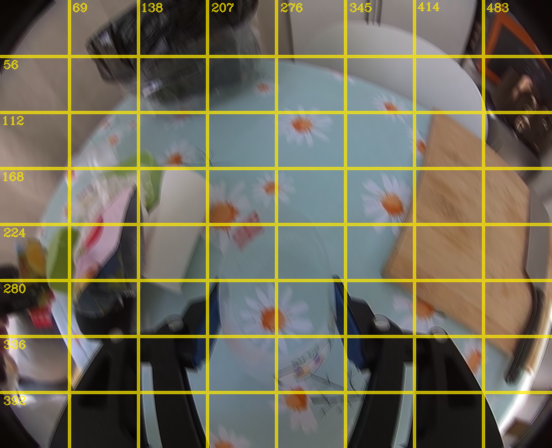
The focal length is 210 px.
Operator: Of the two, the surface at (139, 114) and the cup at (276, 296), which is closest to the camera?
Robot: cup at (276, 296)
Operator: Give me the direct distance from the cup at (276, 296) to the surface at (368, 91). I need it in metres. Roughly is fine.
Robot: 0.30
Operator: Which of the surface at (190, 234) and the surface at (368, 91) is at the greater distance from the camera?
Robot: surface at (368, 91)
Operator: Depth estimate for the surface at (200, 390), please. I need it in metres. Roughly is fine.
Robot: 0.14
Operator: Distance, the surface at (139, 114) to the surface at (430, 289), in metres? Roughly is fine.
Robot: 0.49
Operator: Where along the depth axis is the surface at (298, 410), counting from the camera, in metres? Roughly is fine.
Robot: 0.13
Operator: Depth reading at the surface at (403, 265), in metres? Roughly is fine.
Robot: 0.14
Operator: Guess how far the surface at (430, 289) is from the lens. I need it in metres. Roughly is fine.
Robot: 0.13
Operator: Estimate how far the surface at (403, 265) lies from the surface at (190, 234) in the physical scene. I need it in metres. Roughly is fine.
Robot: 0.17
